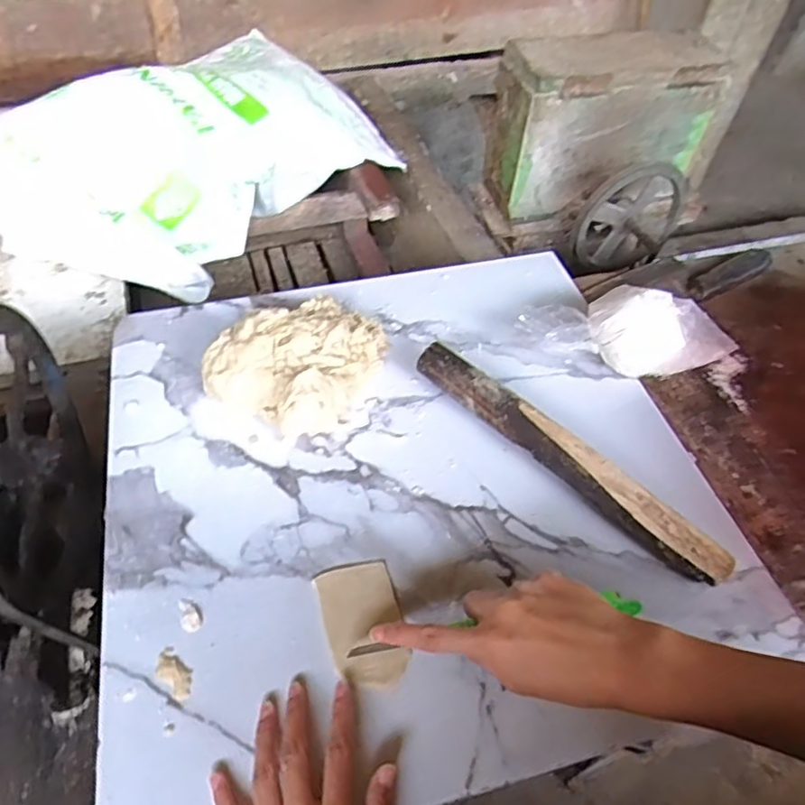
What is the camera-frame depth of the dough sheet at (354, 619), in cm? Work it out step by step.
Edge pixels: (347, 564), (380, 687)
Actual span across the view ≈ 9.2 cm
Span in the image = √((380 − 347)² + (687 − 564)²) = 127 px
Focal length ≈ 620 px
Depth = focal length × actual span / span in the image = 620 × 9.2 / 127 = 44.9 cm
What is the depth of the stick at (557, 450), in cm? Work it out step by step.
Edge pixels: (426, 349), (725, 580)
Actual span across the view ≈ 32.3 cm
Span in the image = √((725 − 426)² + (580 − 349)²) = 378 px
Depth = focal length × actual span / span in the image = 620 × 32.3 / 378 = 53.0 cm
